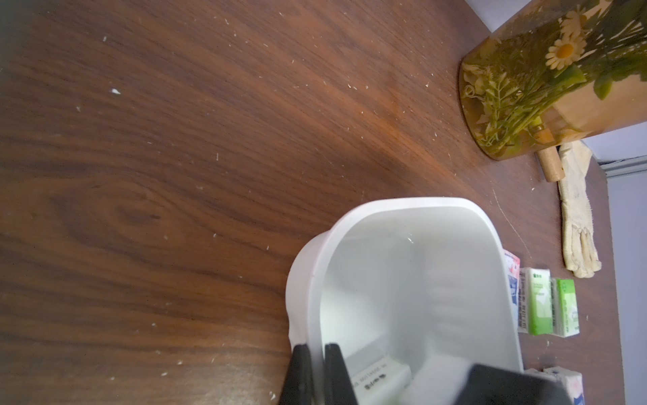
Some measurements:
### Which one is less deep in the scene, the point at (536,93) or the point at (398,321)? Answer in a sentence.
Of the two, the point at (536,93) and the point at (398,321), the one nearest the camera is the point at (398,321).

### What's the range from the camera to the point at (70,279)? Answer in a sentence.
The point at (70,279) sits 106 millimeters from the camera.

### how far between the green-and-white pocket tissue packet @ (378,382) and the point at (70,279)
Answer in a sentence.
In the real scene, the green-and-white pocket tissue packet @ (378,382) and the point at (70,279) are separated by 193 millimeters, point to point.

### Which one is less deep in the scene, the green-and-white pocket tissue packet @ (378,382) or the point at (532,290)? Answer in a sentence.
For the green-and-white pocket tissue packet @ (378,382) versus the point at (532,290), closer to the camera is the green-and-white pocket tissue packet @ (378,382).

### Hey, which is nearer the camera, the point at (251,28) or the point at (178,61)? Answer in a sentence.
Between the point at (251,28) and the point at (178,61), the one closer to the camera is the point at (178,61).

